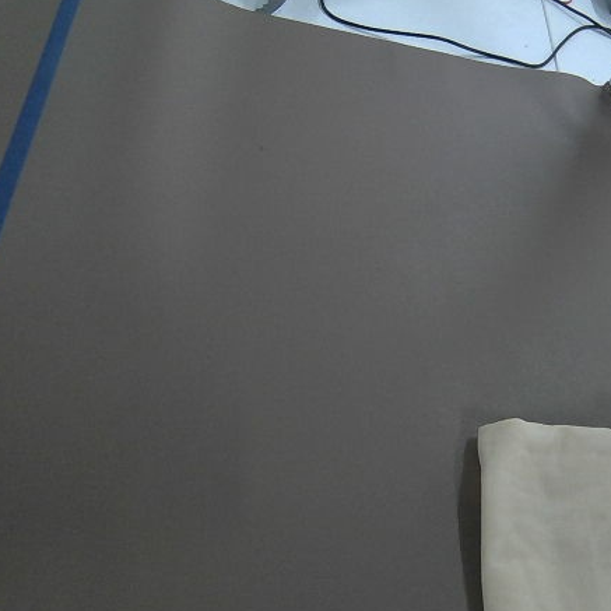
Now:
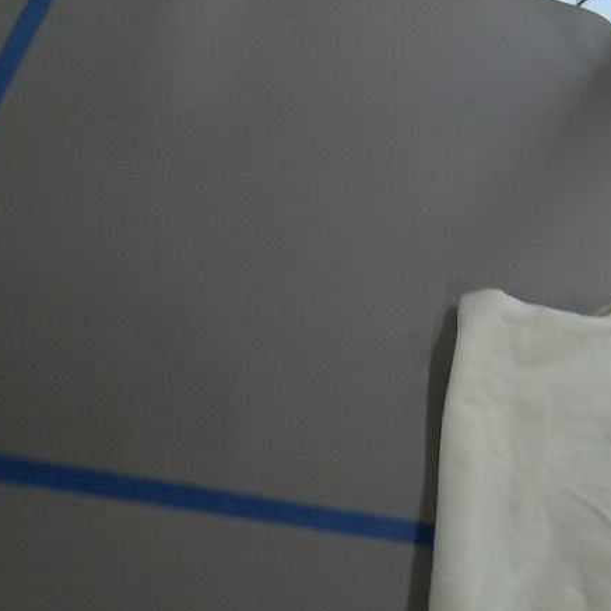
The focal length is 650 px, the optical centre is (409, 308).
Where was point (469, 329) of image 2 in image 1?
[491, 469]
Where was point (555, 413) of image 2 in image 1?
[602, 549]
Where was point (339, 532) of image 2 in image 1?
out of view
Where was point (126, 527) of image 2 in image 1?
out of view
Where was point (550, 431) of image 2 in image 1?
[599, 573]
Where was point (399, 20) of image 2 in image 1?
[366, 129]
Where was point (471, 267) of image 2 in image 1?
[483, 393]
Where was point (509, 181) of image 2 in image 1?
[509, 283]
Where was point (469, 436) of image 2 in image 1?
[510, 602]
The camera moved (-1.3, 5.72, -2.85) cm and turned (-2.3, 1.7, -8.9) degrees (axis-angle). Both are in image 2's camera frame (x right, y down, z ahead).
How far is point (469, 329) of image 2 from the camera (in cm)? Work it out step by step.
Match in image 1: (491, 469)
Lens distortion: small
Without the rotation = (491, 469) rotated by (2.3, -1.7, 8.9) degrees = (447, 450)
Parallax in y = 450 - 329 = 121 px
Pixels from centre = 450 - 308 = 142 px
Depth = (focal length * move down - pixels from centre * move ahead) / parallax = (650 * 5.72 - 142 * (-2.85)) / 121 = (3718 - (-404.7)) / 121 = 4122.7 / 121 = 34.1 cm
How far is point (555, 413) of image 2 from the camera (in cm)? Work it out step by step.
Match in image 1: (602, 549)
Lens distortion: small
Without the rotation = (602, 549) rotated by (2.3, -1.7, 8.9) degrees = (542, 543)
Parallax in y = 543 - 413 = 130 px
Pixels from centre = 543 - 308 = 235 px
Depth = (focal length * move down - pixels from centre * move ahead) / parallax = (650 * 5.72 - 235 * (-2.85)) / 130 = (3718 - (-669.75)) / 130 = 4387.75 / 130 = 33.8 cm
